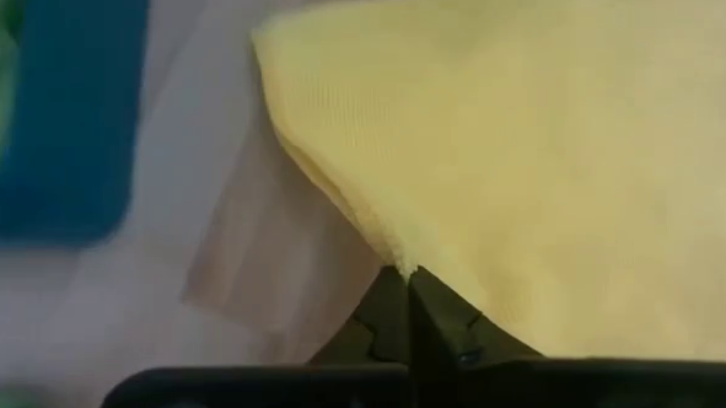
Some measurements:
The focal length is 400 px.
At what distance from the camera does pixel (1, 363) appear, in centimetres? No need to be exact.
about 14 centimetres

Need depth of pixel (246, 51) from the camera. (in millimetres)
about 182 millimetres

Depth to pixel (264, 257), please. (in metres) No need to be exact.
about 0.16 metres

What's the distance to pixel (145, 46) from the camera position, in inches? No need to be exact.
about 7 inches

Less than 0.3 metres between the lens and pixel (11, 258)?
yes

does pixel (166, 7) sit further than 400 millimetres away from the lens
no

